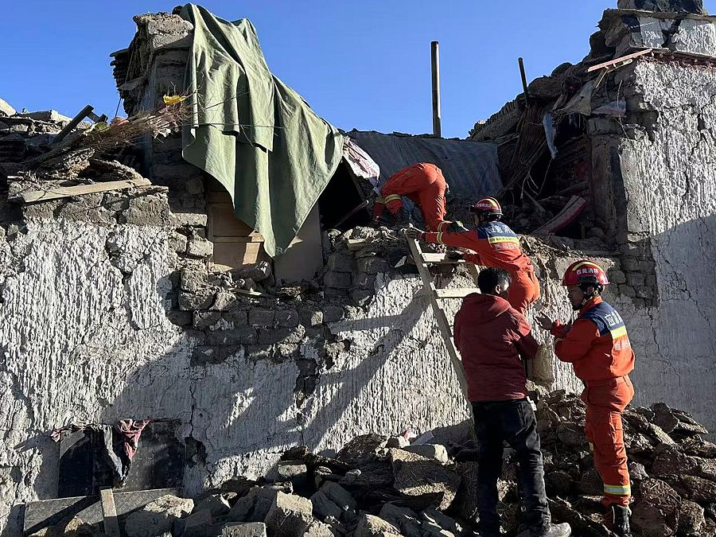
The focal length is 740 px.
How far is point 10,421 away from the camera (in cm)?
506

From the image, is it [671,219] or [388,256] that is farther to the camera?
[671,219]

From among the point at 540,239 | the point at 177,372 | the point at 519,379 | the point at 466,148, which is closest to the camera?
the point at 519,379

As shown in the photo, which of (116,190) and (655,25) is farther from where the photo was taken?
(655,25)

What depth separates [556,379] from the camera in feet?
21.8

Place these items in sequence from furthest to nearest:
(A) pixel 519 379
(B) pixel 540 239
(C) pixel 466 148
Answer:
(C) pixel 466 148 → (B) pixel 540 239 → (A) pixel 519 379

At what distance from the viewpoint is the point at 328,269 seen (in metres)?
6.17

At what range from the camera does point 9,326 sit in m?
5.18

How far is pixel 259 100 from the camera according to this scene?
6336 millimetres

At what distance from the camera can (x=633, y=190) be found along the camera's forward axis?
7.48 metres

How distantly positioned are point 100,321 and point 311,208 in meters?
1.98

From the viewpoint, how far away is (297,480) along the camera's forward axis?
511 centimetres

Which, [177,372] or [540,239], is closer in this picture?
[177,372]

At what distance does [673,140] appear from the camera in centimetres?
780

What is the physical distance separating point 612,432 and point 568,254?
9.32ft

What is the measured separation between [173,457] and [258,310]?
125cm

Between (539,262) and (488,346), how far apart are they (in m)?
2.54

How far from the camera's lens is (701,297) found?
7.45 meters

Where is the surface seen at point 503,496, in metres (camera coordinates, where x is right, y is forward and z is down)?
(0.93, 4.68, 1.45)

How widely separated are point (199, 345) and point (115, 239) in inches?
39.8

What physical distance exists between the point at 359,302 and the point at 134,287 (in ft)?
5.80

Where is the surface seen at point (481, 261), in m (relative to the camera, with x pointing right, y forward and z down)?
(0.97, 5.78, -0.06)

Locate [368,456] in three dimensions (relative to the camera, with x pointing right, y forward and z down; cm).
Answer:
(8, 530, 135)
